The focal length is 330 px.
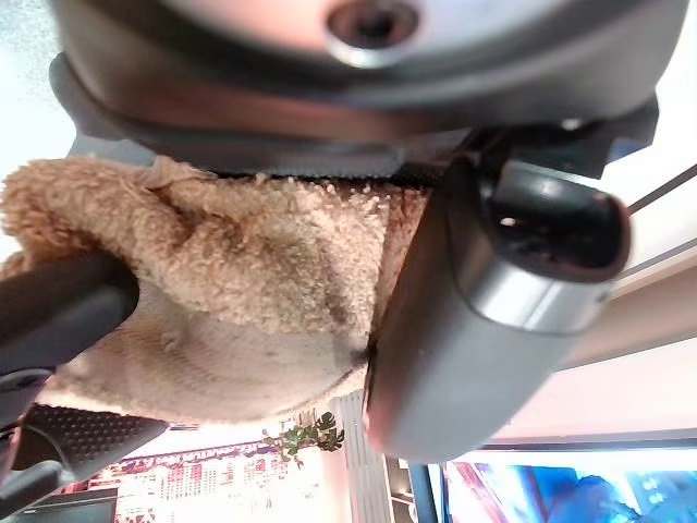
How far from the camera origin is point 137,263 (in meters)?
0.086

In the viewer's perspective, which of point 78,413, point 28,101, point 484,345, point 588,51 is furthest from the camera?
point 28,101

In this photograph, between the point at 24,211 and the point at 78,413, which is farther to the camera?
the point at 78,413

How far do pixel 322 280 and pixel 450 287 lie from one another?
0.106ft

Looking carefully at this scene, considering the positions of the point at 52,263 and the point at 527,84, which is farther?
the point at 52,263

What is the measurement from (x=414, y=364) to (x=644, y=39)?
6.8 centimetres

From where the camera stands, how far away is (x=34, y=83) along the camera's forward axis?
2.079 feet

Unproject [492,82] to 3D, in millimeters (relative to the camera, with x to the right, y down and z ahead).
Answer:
(20, -30, 50)

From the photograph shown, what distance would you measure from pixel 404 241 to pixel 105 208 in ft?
0.237

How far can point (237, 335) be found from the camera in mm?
93

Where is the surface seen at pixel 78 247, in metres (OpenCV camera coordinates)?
(-0.069, -0.007, 0.080)

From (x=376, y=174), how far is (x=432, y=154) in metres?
0.014

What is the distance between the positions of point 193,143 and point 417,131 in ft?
0.133

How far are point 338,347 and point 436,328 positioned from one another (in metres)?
0.033

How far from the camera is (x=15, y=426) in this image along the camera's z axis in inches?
3.54

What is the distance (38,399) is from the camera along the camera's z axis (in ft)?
0.311

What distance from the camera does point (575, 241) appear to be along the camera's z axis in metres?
0.058

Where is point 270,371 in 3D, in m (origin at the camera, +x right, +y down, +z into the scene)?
(-0.029, 0.029, 0.102)

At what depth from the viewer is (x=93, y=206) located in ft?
0.257

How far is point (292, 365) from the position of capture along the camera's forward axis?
10.1 centimetres

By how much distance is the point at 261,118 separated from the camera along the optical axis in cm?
5.5

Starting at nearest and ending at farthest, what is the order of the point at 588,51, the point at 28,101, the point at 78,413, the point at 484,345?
the point at 588,51
the point at 484,345
the point at 78,413
the point at 28,101
